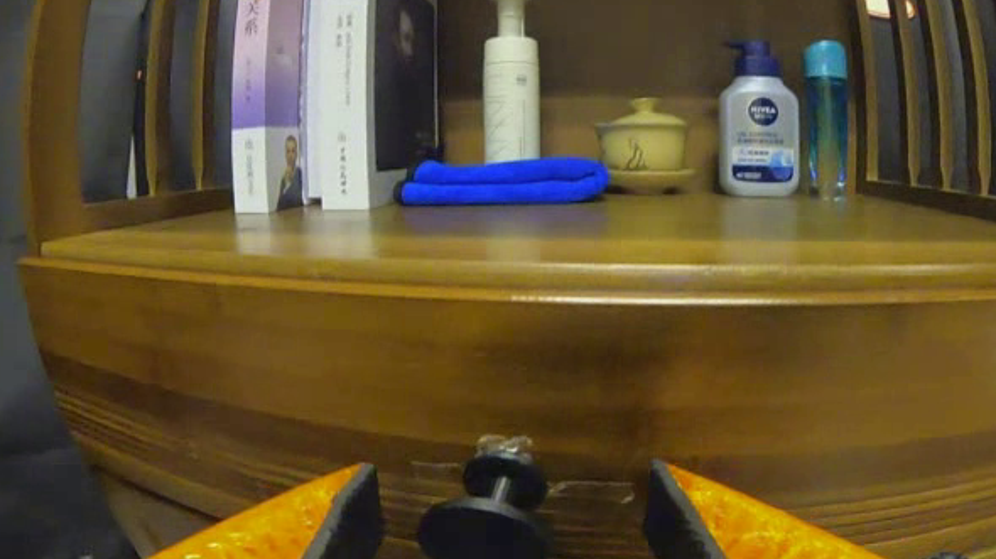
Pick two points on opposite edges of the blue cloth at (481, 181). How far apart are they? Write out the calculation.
Physical size ≈ 13.4 cm
Edge pixels: (404, 183), (606, 179)
Apparent size = √((606 - 404)² + (183 - 179)²) = 202 px
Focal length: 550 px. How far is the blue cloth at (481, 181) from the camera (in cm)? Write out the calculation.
Distance from the camera = focal length × physical size / apparent size = 550 × 13.4 / 202 = 36.5 cm
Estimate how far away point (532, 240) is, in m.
0.217
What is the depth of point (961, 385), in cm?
14.7
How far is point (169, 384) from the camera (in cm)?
20.2
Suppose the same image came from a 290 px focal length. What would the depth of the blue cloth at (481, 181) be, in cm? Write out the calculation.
Distance from the camera = focal length × physical size / apparent size = 290 × 13.4 / 202 = 19.2 cm
